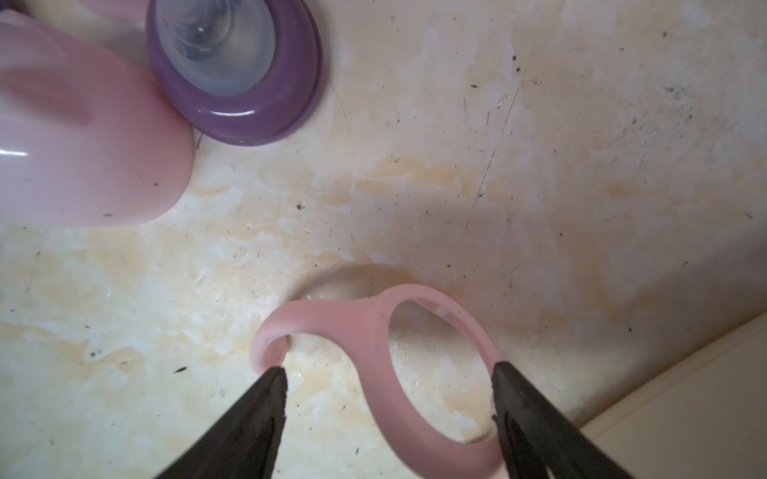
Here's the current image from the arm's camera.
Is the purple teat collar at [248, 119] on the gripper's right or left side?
left
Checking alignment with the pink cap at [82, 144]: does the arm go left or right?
left
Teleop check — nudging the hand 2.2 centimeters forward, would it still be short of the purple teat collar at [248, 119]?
yes
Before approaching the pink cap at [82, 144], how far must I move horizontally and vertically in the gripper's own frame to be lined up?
9.6 centimeters to the left, 7.4 centimeters up
